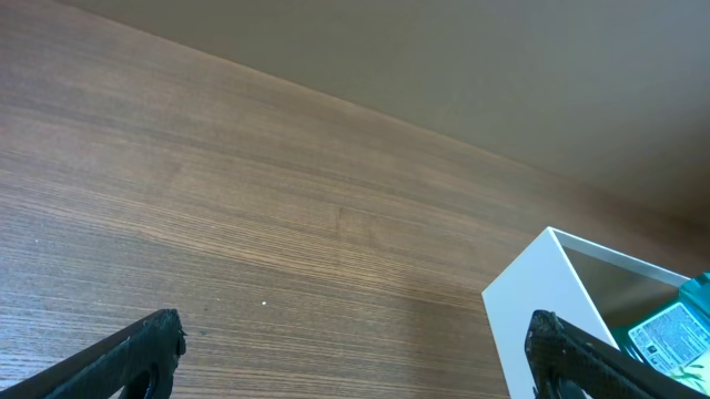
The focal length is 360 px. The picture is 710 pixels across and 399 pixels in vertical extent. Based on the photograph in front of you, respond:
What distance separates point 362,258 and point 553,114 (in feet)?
1.670

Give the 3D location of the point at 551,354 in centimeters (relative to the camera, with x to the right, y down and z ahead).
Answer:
(4.6, 3.6, 8.3)

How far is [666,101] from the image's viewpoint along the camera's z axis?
64.0 cm

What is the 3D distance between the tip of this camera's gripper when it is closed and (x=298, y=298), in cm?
19.9

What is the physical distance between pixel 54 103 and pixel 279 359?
12.83 inches

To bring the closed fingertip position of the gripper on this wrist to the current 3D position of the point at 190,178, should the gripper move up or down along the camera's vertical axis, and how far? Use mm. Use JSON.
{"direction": "up", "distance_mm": 54}

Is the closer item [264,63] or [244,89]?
[244,89]

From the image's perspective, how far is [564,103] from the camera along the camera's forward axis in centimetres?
63.4

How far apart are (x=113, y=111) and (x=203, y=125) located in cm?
8.6

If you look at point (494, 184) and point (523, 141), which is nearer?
point (494, 184)

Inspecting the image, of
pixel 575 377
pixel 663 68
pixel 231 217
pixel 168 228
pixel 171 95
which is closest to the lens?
pixel 575 377

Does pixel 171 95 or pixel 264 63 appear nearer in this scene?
pixel 171 95

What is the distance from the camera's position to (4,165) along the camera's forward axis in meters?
0.272

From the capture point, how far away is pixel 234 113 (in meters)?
0.446

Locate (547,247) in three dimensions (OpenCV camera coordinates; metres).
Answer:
(0.162, 0.040, 0.304)

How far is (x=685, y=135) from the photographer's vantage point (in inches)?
27.10

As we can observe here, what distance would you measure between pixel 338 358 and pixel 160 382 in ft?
0.623

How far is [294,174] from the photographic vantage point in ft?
1.316

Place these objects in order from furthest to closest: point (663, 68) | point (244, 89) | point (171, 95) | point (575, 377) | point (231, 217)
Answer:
point (663, 68) → point (244, 89) → point (171, 95) → point (231, 217) → point (575, 377)

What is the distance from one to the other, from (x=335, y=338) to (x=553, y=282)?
0.177m

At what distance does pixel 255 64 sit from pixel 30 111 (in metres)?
0.307

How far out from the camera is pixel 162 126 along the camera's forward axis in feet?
1.231

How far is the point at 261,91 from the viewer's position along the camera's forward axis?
517 mm

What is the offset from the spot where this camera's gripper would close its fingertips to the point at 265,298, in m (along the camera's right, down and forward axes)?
(-0.068, 0.041, 0.177)

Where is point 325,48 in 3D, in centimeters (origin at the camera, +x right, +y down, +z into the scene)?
(-4.9, -23.6, 55.6)

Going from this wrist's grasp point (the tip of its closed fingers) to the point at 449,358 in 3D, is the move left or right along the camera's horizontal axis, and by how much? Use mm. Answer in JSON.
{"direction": "right", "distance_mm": 77}

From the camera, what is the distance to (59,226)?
252 millimetres
